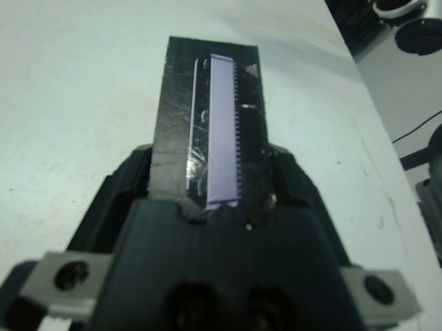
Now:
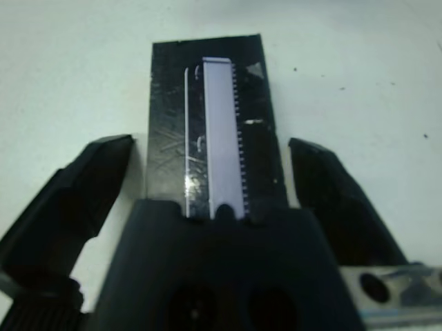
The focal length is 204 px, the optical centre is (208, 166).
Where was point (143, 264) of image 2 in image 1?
on the gripper
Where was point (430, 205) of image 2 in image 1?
[327, 203]
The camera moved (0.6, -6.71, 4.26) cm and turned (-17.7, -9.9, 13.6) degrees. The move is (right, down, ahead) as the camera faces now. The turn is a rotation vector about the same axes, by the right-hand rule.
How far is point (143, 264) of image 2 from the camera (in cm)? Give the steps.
Same point in image 1: it moves with the camera, so can't triangulate
Depth ≈ 4.5 cm
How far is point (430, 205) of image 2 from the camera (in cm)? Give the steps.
Same point in image 1: (327, 203)
Lens distortion: too large to triangulate
Depth ≈ 10.6 cm
